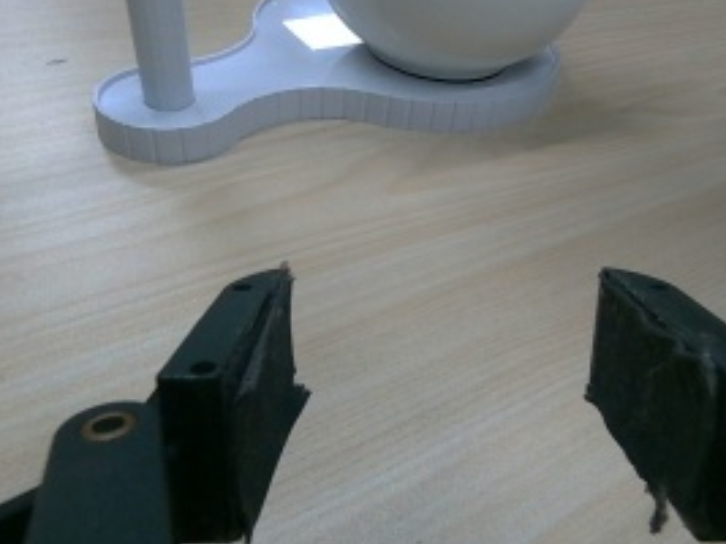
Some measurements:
farther target (point (x=101, y=273), the round white bowl at (x=439, y=9)): The round white bowl at (x=439, y=9)
farther target (point (x=104, y=431), point (x=618, y=480)): Point (x=618, y=480)
camera proximity point (x=637, y=433) vs point (x=430, y=14): Point (x=637, y=433)
depth at point (x=556, y=316): 19.4 cm
point (x=352, y=480) camera depth: 14.6 cm
